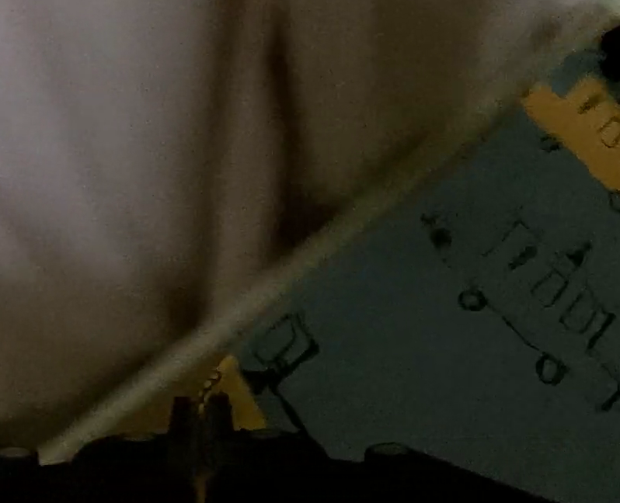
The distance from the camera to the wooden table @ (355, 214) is 25.6 centimetres.
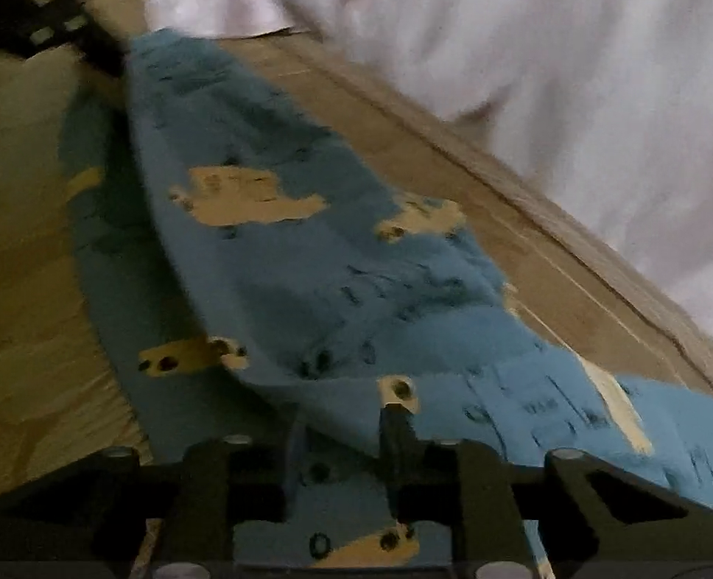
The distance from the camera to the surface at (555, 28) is 40.5 centimetres.
